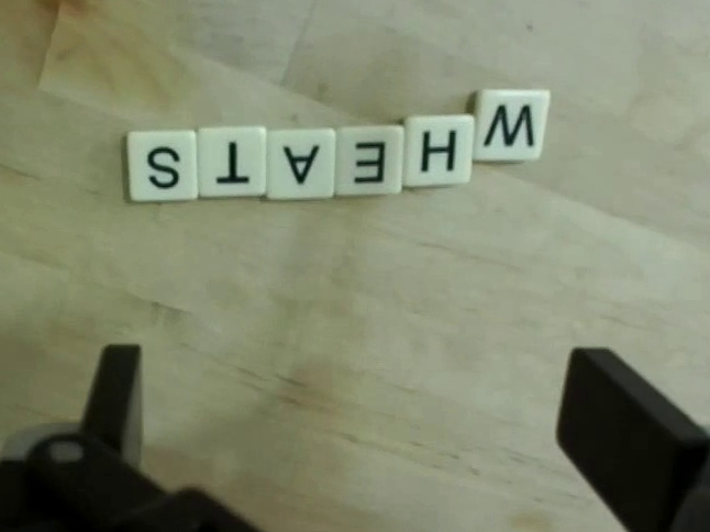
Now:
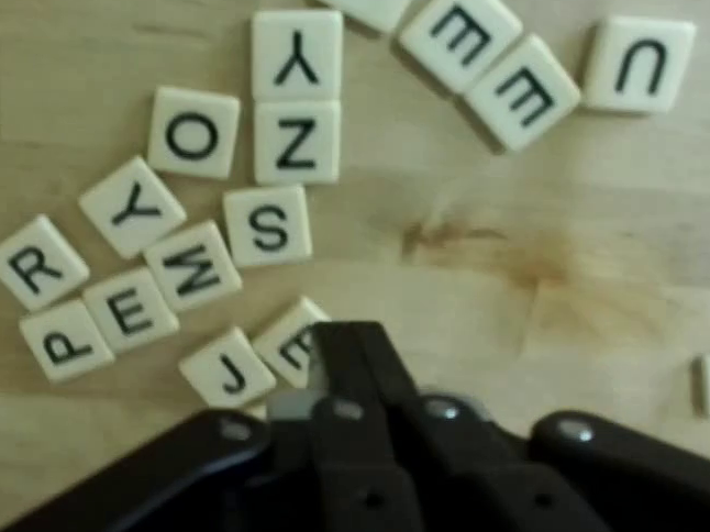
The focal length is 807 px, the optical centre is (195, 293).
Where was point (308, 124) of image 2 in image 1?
out of view
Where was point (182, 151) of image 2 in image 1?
out of view
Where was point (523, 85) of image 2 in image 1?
out of view
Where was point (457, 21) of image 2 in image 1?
out of view
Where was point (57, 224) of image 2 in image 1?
out of view
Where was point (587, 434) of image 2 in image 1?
on the gripper
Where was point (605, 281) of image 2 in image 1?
[119, 24]
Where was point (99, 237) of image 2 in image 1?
out of view
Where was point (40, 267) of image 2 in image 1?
out of view
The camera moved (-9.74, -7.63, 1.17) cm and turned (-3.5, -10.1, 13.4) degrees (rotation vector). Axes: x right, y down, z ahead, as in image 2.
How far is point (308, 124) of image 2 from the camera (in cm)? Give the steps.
Same point in image 1: out of view, so can't triangulate
Estimated depth ≈ 17.4 cm
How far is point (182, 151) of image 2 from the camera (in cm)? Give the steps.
Same point in image 1: out of view, so can't triangulate
Estimated depth ≈ 17.8 cm
